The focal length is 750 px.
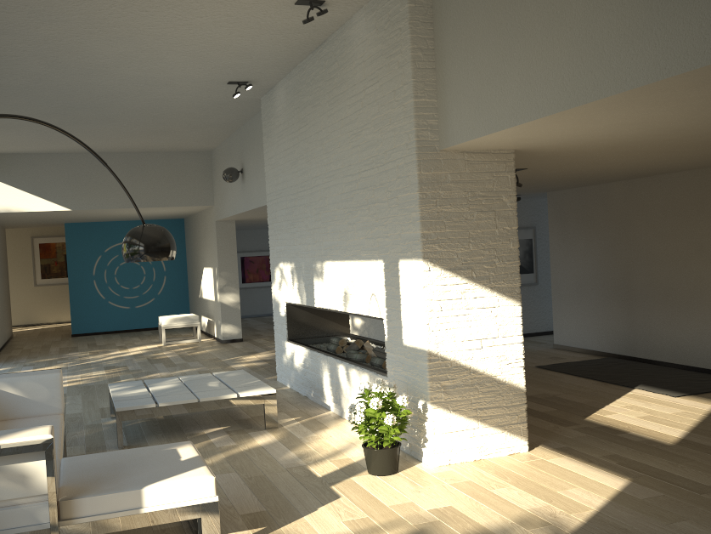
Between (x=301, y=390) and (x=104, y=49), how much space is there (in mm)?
3531

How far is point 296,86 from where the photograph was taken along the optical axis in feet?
22.4

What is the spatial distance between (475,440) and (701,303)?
3.67 meters

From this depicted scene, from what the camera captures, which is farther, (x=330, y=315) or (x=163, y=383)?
(x=330, y=315)

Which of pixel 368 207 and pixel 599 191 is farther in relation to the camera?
pixel 599 191

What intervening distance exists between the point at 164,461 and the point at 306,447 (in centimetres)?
171

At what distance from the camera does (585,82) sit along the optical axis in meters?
3.36

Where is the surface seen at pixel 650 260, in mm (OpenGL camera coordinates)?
(3047, 65, -7902)

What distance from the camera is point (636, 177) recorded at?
310 inches

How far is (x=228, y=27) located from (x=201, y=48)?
574mm

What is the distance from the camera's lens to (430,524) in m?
3.71

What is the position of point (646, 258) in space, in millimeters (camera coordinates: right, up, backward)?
(3027, 92, -7942)

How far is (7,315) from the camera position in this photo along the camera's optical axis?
14.2m

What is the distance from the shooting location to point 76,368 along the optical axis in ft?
32.5

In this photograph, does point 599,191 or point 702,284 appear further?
point 599,191

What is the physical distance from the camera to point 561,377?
24.5 feet

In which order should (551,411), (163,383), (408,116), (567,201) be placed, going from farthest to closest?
(567,201)
(163,383)
(551,411)
(408,116)

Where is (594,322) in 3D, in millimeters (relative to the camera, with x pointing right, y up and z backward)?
(2754, -644, -8790)

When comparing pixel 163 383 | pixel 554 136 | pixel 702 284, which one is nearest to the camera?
pixel 554 136

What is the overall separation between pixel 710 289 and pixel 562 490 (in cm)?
390

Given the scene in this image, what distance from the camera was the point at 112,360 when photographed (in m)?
10.6

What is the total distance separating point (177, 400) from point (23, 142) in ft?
19.3

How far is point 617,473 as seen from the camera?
4383 millimetres
